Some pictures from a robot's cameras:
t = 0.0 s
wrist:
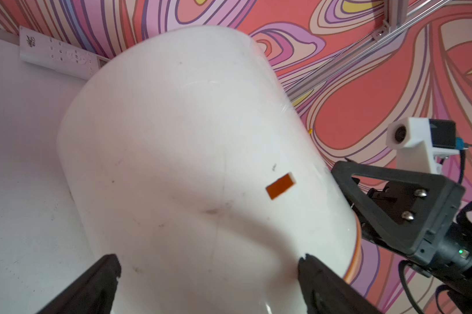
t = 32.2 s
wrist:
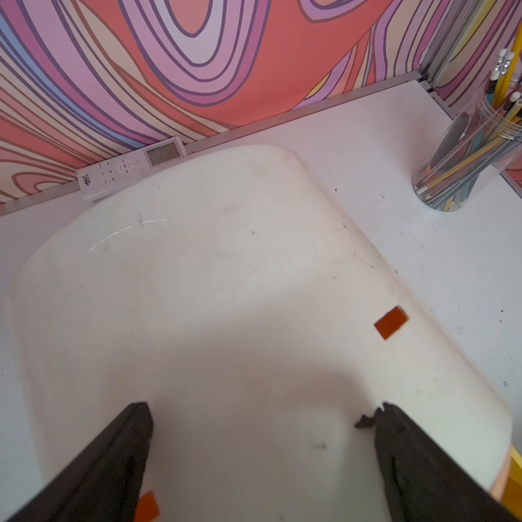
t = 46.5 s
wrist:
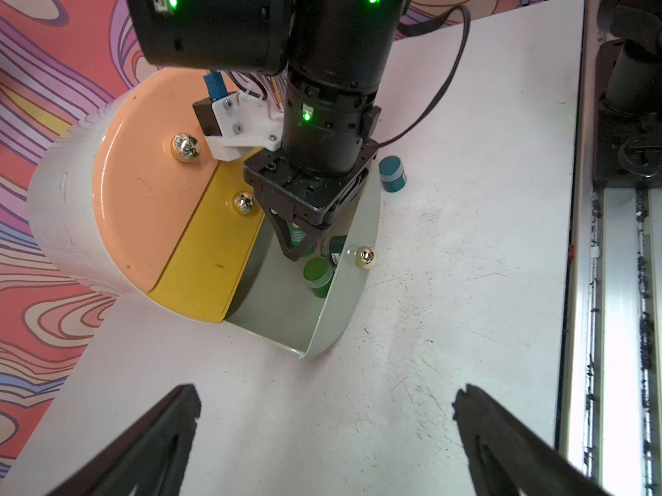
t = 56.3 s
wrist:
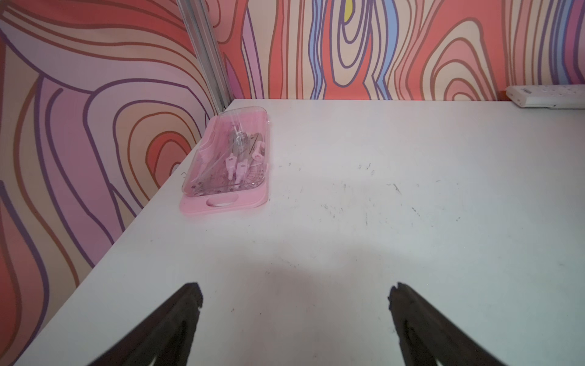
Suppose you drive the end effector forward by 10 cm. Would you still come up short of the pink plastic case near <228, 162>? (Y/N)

Y.

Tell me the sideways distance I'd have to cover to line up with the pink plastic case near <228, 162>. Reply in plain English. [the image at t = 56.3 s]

8.9 cm left, roughly.

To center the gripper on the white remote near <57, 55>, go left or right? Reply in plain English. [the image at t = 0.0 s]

My answer: left.

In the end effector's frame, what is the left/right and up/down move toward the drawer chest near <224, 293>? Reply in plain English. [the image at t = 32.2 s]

Move 1.5 cm left and 1.9 cm up.

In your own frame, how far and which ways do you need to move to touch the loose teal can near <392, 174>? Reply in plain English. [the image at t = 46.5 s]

Go 8.7 cm right, 0.1 cm up and 29.7 cm forward.

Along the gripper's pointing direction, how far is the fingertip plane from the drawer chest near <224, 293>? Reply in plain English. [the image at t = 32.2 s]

Around 4.1 cm to go.

